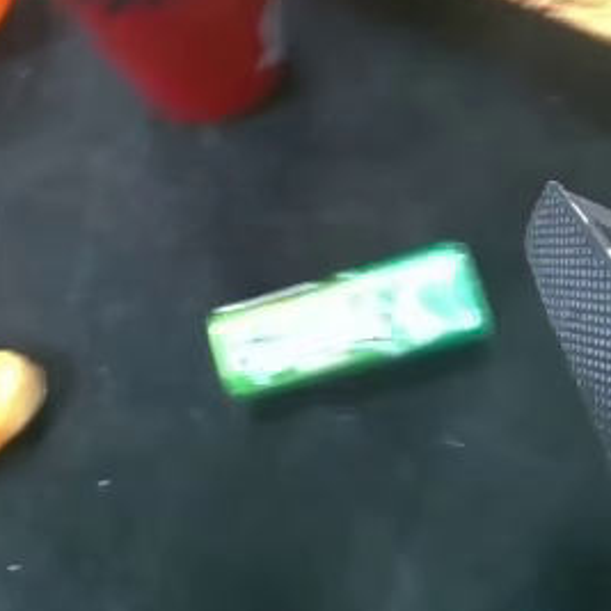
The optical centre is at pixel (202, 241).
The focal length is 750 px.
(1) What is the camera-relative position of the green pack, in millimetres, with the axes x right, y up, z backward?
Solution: (57, -21, -222)
